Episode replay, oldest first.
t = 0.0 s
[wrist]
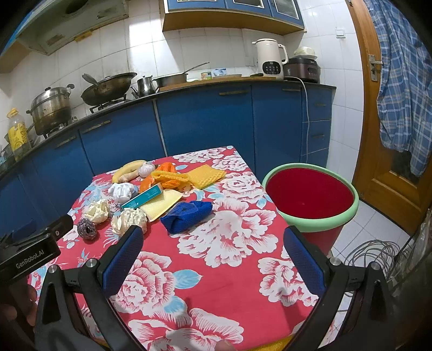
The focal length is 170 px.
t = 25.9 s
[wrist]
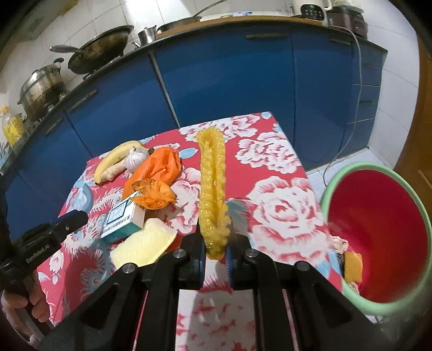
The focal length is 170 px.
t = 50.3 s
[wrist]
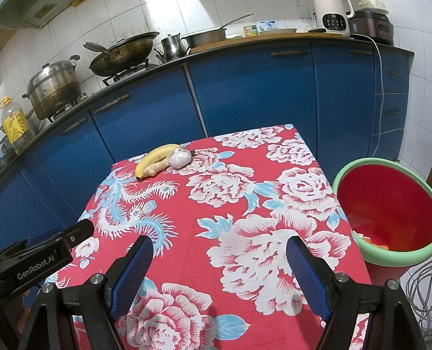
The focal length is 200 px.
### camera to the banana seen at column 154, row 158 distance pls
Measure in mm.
487

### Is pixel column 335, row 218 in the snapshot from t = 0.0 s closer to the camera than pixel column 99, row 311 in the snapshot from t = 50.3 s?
no

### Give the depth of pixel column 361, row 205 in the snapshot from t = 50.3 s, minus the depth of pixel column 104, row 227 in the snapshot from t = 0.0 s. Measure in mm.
79

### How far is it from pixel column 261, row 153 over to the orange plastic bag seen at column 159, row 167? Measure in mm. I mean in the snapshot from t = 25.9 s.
163

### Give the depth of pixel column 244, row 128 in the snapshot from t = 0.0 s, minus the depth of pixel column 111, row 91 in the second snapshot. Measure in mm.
409

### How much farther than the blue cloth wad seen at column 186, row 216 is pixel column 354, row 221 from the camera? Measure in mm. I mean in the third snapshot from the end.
513

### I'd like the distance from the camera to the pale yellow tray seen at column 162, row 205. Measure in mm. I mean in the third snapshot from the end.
308

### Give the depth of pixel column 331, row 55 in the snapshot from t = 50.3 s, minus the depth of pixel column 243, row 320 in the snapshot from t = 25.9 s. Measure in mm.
457

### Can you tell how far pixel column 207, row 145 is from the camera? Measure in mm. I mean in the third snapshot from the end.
788

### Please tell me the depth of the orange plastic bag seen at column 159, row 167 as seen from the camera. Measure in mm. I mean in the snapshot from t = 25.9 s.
246

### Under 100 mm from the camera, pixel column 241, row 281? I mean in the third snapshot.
no

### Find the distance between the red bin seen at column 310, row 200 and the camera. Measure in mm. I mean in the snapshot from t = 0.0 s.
453

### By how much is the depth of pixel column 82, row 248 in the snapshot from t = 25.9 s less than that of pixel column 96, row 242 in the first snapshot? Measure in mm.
50

